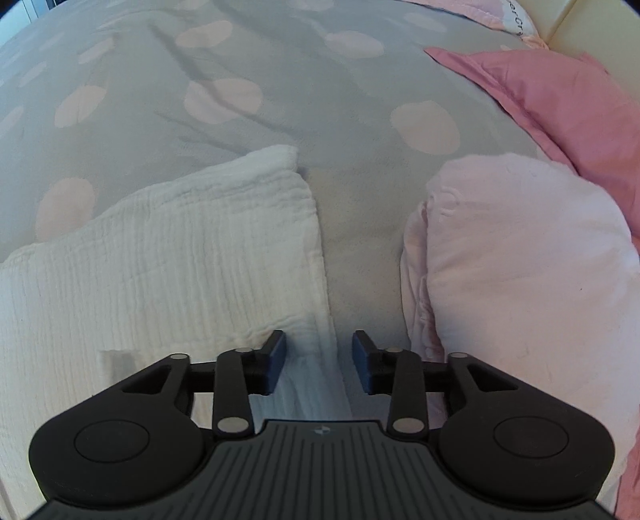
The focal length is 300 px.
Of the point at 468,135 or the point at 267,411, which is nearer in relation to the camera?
the point at 267,411

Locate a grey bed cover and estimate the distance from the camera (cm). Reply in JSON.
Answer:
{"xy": [280, 80], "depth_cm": 23.9}

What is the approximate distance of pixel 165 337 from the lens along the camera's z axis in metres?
0.160

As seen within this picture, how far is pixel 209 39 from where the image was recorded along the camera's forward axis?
25.7 cm

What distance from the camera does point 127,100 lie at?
0.217 meters

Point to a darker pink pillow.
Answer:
(560,104)

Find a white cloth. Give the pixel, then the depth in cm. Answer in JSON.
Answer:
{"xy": [160, 272], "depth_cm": 17.2}

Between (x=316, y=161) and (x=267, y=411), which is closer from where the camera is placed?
(x=267, y=411)

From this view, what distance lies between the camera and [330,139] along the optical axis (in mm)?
220

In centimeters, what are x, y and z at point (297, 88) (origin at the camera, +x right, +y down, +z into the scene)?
(-2.3, -16.3, 23.7)

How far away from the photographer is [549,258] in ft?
0.382

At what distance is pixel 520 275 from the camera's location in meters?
0.117

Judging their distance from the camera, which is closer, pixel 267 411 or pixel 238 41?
pixel 267 411

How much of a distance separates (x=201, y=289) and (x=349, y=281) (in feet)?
0.299

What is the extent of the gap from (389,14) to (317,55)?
0.201m

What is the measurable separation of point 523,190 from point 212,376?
0.156 m

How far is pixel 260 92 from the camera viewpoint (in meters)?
0.230

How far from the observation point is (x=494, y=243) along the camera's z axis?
0.395ft

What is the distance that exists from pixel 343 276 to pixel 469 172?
0.097 meters

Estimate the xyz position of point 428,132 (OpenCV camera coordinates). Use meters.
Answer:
(0.093, -0.120, 0.237)
